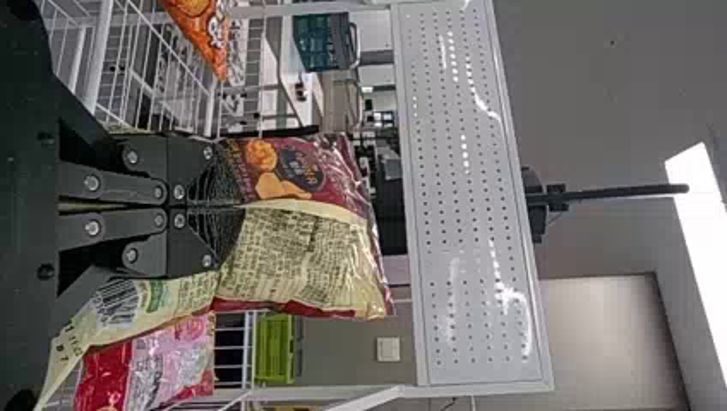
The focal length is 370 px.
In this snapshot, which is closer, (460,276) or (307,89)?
(460,276)

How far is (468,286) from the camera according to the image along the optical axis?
0.550 m

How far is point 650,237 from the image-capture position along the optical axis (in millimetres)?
2138

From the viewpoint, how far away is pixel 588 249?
2.346 metres

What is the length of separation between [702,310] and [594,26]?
1886 millimetres

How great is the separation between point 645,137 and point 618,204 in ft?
1.490

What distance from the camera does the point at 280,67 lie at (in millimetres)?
1707

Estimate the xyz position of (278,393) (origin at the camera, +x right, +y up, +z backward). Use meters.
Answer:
(-0.130, -0.272, -0.531)

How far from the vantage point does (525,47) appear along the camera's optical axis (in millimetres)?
2873

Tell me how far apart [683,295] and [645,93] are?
1.124 m

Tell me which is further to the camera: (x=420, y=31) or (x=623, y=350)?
(x=623, y=350)

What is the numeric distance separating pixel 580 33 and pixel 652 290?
6.026 ft

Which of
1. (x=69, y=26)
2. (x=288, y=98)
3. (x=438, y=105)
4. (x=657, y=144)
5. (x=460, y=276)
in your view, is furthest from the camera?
(x=657, y=144)

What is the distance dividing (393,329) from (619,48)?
7.229 ft

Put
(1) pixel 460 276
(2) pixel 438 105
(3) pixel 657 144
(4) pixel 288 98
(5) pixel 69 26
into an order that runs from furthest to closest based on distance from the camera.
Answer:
(3) pixel 657 144 > (4) pixel 288 98 > (5) pixel 69 26 > (2) pixel 438 105 > (1) pixel 460 276

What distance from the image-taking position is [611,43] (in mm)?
2362

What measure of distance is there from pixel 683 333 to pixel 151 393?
2.475 m

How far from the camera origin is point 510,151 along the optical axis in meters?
0.613

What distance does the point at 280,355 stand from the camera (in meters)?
1.853

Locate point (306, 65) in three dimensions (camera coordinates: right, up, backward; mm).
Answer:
(-357, 783, -2104)

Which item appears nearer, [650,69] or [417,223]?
[417,223]

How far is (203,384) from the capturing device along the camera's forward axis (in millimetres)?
475

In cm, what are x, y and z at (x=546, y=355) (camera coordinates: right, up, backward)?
(24.3, -20.9, -50.8)
